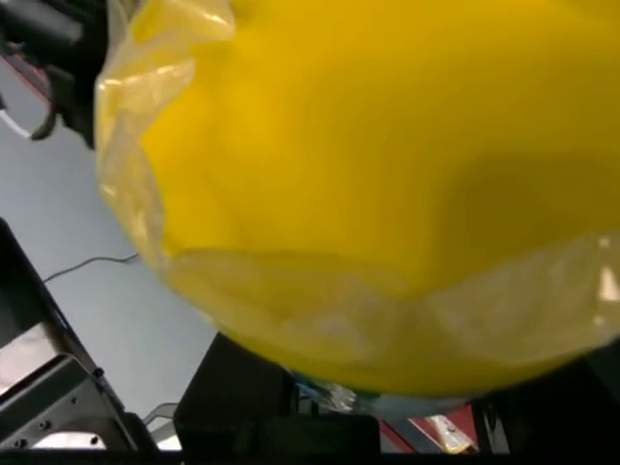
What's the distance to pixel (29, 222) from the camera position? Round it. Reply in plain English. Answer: Around 1.8m.
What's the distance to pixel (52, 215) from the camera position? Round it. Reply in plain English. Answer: Around 1.8m.
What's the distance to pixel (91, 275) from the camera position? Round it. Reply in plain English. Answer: Around 1.6m.
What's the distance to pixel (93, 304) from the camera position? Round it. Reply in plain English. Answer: Around 1.5m.
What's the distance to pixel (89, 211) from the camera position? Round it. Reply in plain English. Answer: Around 1.8m.
